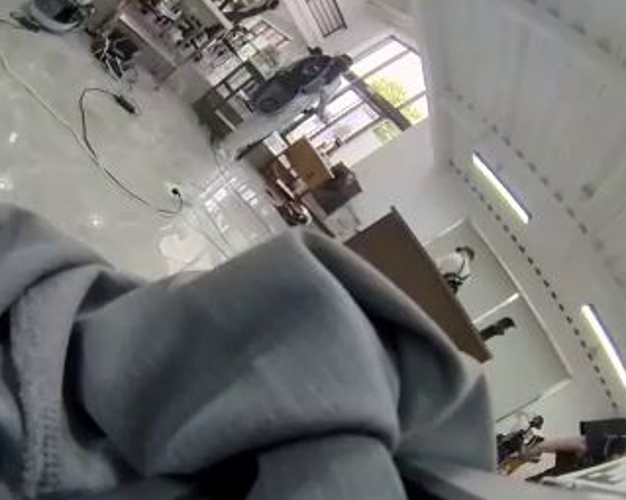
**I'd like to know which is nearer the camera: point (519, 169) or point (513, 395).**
Point (519, 169).

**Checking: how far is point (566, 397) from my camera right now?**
3.65 meters.

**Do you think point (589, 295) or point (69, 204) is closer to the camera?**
Point (69, 204).

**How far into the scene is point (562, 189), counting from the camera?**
2.79 meters.

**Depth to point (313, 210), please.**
4.67 meters.

